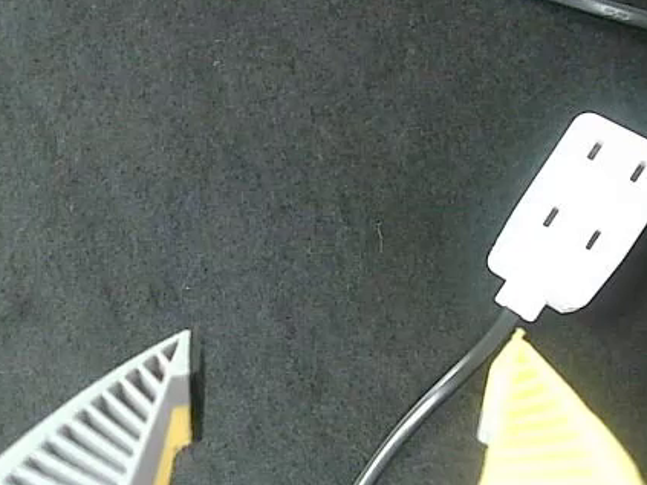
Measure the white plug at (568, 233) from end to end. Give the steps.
Actual span ≈ 5.8 cm
Edge pixels: (516, 313), (635, 133)
Span in pixels = sqrt((635 - 516)^2 + (313 - 133)^2) = 216 px
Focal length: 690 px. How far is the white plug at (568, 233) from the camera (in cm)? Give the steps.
Distance = focal length * actual span / span in pixels = 690 * 5.8 / 216 = 18.5 cm
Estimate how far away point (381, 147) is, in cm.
22.9
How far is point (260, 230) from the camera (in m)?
0.236
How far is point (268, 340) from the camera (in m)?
0.230
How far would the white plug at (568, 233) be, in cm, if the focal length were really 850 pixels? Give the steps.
Distance = focal length * actual span / span in pixels = 850 * 5.8 / 216 = 22.8 cm
